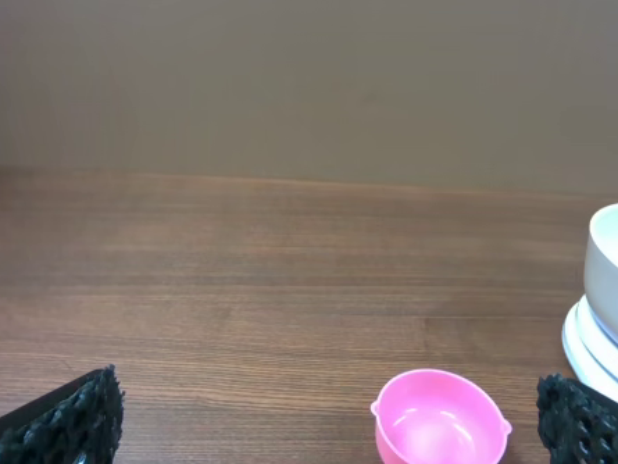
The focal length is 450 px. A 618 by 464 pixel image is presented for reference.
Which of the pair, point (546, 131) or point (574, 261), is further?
point (546, 131)

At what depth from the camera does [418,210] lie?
0.55 m

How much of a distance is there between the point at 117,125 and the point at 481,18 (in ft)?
1.54

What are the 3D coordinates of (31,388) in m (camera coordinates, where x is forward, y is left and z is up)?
(0.306, 0.182, -0.103)

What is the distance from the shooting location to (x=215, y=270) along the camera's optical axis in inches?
16.84

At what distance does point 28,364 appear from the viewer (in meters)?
0.32

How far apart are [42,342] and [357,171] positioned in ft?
1.35

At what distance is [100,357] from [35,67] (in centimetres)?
41.9

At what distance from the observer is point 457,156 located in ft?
1.94

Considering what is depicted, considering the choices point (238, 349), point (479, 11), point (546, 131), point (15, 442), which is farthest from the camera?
point (546, 131)

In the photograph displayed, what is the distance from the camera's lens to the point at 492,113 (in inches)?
22.02

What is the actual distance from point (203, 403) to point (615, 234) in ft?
1.08

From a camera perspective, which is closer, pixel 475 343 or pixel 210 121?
pixel 475 343

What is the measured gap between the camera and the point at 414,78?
545 mm

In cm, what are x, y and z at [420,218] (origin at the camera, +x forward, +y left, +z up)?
(52.8, -13.2, 1.6)

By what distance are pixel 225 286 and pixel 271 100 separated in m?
0.27

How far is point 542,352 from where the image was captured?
339 mm

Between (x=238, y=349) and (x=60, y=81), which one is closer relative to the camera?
(x=238, y=349)

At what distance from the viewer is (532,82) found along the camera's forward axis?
0.54 m

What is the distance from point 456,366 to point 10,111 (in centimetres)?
61.6

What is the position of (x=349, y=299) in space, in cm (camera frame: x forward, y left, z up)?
(39.3, -3.6, -5.9)

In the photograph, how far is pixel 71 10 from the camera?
53.4 cm

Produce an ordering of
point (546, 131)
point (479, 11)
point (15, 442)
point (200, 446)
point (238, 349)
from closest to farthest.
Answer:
point (15, 442), point (200, 446), point (238, 349), point (479, 11), point (546, 131)
